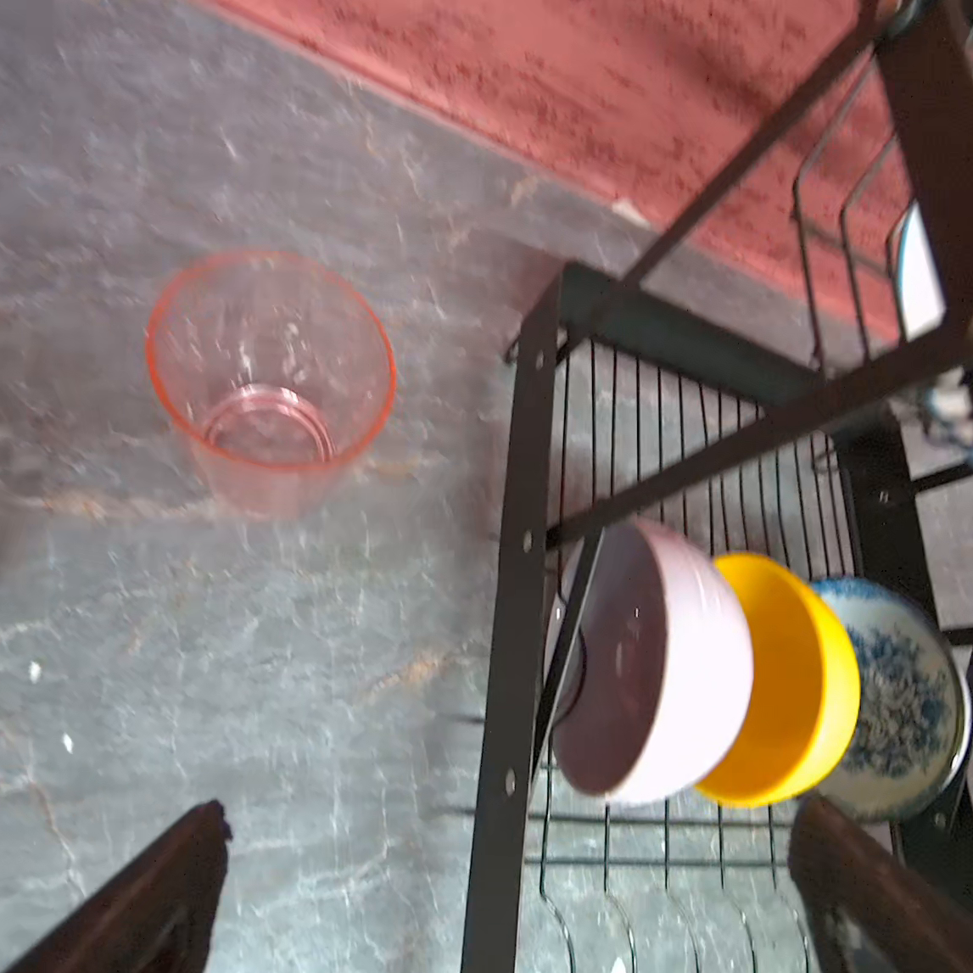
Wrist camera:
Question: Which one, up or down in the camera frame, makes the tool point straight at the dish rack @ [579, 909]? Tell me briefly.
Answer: Camera frame says down.

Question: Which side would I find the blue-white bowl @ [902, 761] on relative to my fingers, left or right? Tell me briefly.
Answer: Confirmed: right.

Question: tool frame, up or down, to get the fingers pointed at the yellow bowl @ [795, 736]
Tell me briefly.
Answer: Move down.

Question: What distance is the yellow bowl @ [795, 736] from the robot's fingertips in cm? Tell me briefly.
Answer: Distance is 19.3 cm.

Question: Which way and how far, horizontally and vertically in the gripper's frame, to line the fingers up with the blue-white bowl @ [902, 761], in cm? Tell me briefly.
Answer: You'd move 20.7 cm to the right and 15.6 cm down.

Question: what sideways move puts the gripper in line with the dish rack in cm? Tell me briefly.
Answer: 3.7 cm to the right, roughly.

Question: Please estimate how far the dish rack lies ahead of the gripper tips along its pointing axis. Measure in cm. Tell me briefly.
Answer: That'd be 10.7 cm.

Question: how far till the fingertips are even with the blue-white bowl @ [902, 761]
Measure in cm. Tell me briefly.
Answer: Roughly 14.6 cm.

